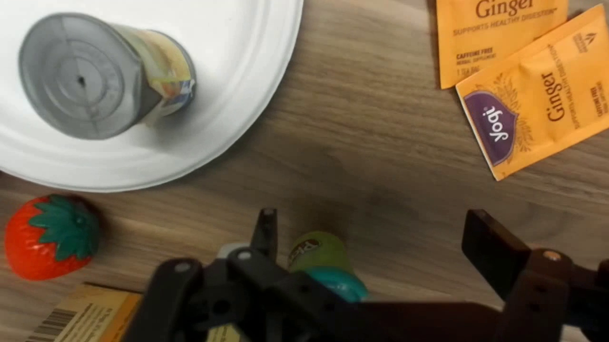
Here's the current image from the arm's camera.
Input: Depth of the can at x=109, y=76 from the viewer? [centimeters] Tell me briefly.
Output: The can at x=109, y=76 is at a depth of 12.5 cm.
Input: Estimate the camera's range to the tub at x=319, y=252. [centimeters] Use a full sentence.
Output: Measured from the camera, the tub at x=319, y=252 is 19.0 cm away.
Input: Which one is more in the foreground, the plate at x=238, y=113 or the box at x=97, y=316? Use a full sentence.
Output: Between the plate at x=238, y=113 and the box at x=97, y=316, the one more in the foreground is the plate.
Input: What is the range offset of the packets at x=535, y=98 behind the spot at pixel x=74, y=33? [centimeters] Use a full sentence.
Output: Subtracting the depth of the spot at pixel x=74, y=33 from that of the packets at x=535, y=98 gives 6.9 cm.
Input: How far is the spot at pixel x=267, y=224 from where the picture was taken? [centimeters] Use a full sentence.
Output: The camera sees the spot at pixel x=267, y=224 at a depth of 13.8 cm.
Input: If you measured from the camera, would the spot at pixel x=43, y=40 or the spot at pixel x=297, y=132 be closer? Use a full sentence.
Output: Between the spot at pixel x=43, y=40 and the spot at pixel x=297, y=132, the one more in the foreground is the spot at pixel x=43, y=40.
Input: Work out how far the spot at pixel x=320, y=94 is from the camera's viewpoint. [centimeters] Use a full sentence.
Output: Looking through the camera, the spot at pixel x=320, y=94 is about 19.2 cm away.
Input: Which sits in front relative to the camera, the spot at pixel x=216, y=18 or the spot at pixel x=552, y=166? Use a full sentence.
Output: Between the spot at pixel x=552, y=166 and the spot at pixel x=216, y=18, the nearer to the camera turns out to be the spot at pixel x=216, y=18.
